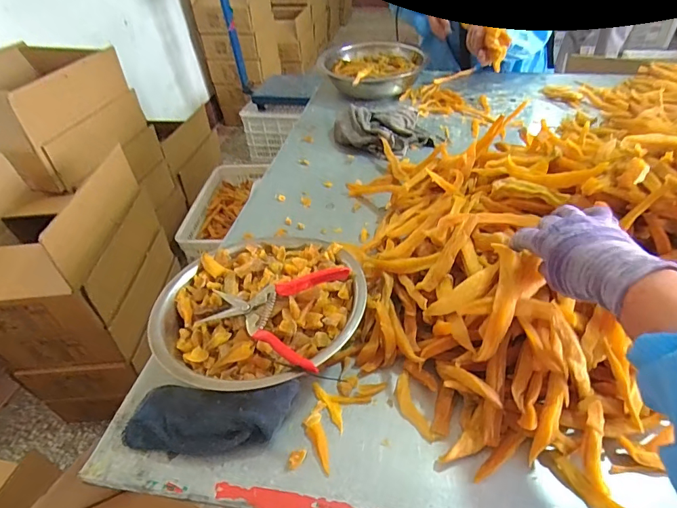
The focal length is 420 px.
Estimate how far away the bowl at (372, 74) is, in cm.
117.9
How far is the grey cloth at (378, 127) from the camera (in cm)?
95.2
